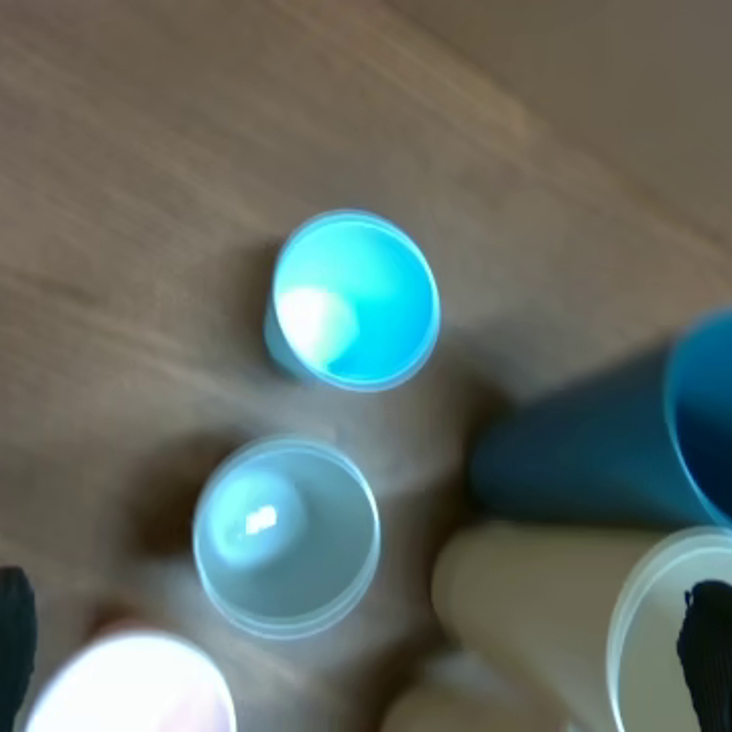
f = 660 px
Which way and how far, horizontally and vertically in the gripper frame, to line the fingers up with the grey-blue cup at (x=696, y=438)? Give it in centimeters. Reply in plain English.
The in-plane displacement from the gripper axis to the grey-blue cup at (x=696, y=438) amounts to 16.1 cm to the right and 9.7 cm down.
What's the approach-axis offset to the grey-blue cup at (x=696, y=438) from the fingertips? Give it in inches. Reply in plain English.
To be level with the grey-blue cup at (x=696, y=438), the gripper must still advance 7.8 in.
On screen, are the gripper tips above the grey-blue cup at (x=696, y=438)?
No.
